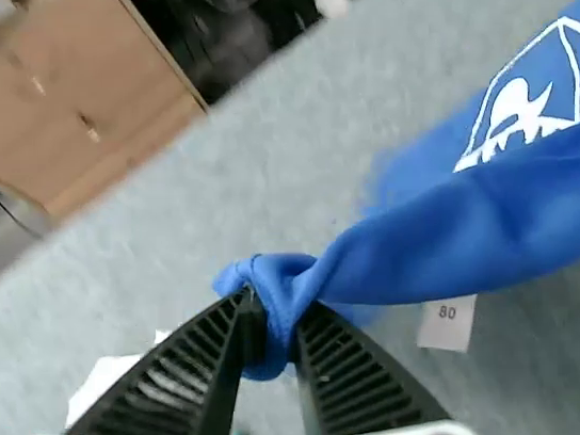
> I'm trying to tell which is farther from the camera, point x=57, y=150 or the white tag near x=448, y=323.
Of point x=57, y=150 and the white tag near x=448, y=323, the one with the larger depth is point x=57, y=150.
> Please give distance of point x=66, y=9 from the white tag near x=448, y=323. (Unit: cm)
The direct distance between point x=66, y=9 and the white tag near x=448, y=323 works out to 107.3 cm.
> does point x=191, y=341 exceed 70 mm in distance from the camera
yes
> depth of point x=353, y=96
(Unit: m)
The distance from the camera to point x=353, y=96 is 0.512 m.
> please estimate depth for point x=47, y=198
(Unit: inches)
Point x=47, y=198 is at a depth of 53.3 in.
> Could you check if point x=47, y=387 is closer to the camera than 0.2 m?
no
